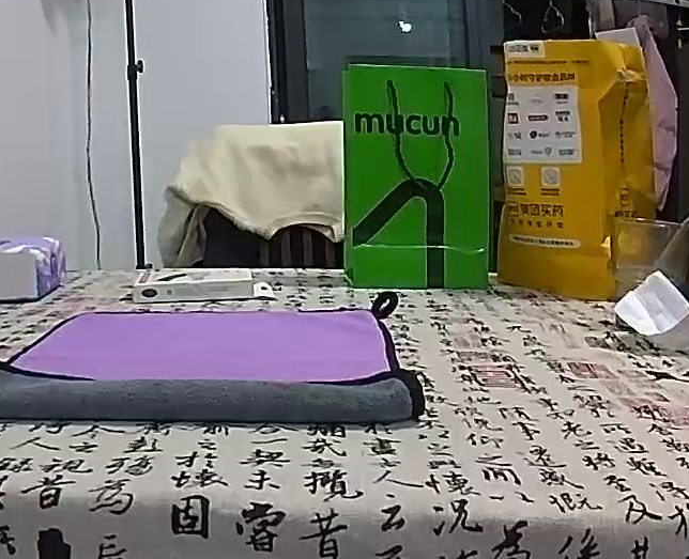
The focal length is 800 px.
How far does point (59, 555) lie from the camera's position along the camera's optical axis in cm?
32.8

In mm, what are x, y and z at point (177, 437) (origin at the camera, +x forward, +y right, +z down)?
(408, -88, 84)

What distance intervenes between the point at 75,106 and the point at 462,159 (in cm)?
146.1

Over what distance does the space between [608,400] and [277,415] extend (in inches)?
8.65

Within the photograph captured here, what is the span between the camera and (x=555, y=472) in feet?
1.236

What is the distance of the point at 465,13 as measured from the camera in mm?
2362

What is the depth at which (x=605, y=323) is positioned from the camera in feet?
2.509

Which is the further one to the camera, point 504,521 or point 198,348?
point 198,348

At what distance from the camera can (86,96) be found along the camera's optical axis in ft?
6.774

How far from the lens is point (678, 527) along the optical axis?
1.075 ft

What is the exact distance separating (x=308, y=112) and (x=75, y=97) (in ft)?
2.355

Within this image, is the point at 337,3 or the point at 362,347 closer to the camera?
the point at 362,347

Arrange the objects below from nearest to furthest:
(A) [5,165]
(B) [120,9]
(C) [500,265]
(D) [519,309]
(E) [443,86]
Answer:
(D) [519,309] < (E) [443,86] < (C) [500,265] < (A) [5,165] < (B) [120,9]

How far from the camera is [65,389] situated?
1.440 feet

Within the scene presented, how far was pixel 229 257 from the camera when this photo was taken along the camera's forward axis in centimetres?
176.8

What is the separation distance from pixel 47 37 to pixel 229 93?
1.768 ft

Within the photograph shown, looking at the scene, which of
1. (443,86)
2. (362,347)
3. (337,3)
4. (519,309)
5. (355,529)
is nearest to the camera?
(355,529)

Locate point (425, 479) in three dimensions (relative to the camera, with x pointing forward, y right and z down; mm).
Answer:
(359, 39, 90)

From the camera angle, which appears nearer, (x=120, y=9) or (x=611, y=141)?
(x=611, y=141)

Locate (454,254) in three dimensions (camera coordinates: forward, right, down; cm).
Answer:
(94.9, 13.2, -3.1)

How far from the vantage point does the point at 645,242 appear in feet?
2.361

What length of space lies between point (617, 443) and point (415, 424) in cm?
11.7

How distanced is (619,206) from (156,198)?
1530 millimetres
